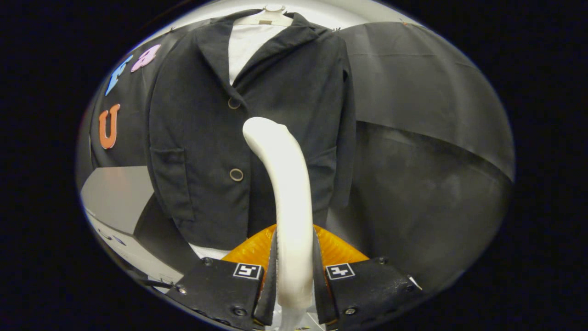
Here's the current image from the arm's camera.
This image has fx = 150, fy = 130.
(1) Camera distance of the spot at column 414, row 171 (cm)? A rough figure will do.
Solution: Depth: 34 centimeters.
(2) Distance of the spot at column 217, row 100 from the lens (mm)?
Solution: Maybe 181 millimeters.
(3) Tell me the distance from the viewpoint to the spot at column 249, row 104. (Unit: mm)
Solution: Its depth is about 195 millimeters.
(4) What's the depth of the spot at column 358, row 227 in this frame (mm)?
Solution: Somewhere near 550 millimeters.
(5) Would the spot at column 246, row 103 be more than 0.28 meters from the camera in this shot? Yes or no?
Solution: no
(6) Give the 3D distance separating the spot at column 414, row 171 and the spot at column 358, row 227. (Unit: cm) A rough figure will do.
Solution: It comes to 36 centimeters.
